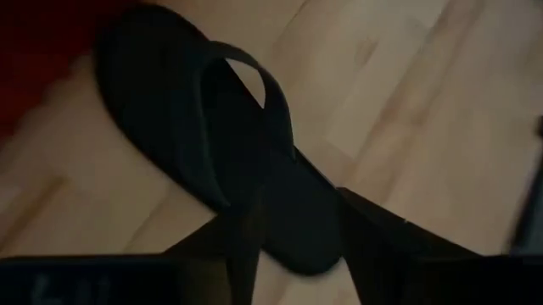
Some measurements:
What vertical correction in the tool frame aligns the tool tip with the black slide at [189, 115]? Up: 0.006m
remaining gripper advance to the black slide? 0.141m
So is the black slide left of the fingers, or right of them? Left
